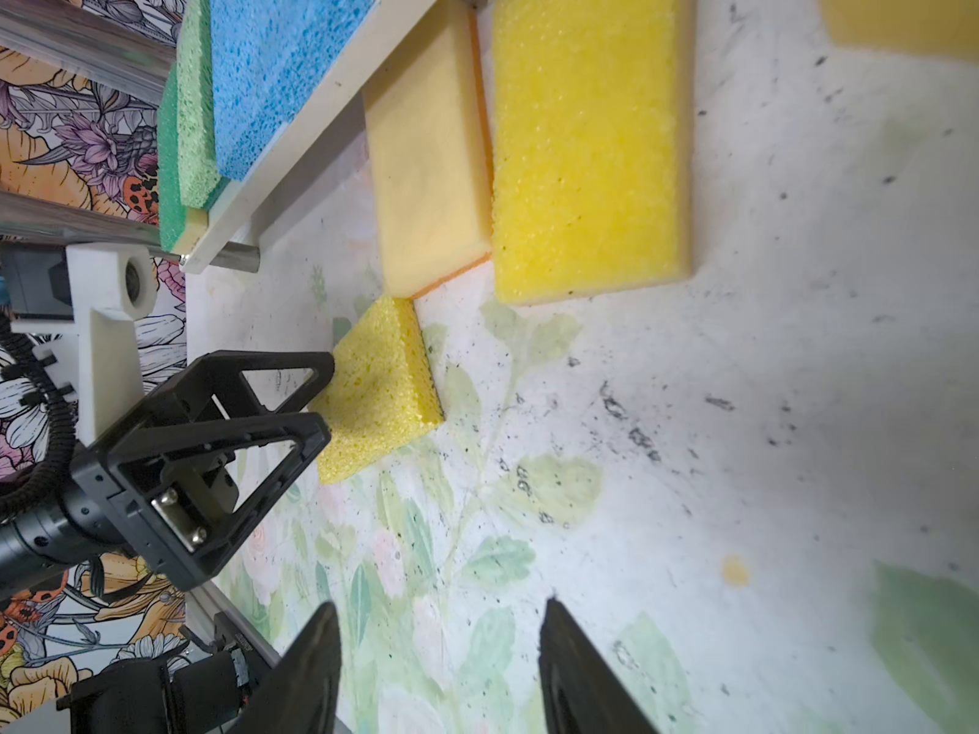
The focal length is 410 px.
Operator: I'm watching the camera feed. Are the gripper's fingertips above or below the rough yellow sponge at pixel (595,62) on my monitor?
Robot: Below
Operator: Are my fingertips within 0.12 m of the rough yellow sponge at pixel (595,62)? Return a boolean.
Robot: False
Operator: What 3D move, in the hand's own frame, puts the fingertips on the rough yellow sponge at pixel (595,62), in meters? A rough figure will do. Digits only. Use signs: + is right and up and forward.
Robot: +0.05, +0.12, +0.10
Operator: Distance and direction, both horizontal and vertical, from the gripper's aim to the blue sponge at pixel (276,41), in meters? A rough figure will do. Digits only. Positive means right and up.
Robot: -0.07, +0.13
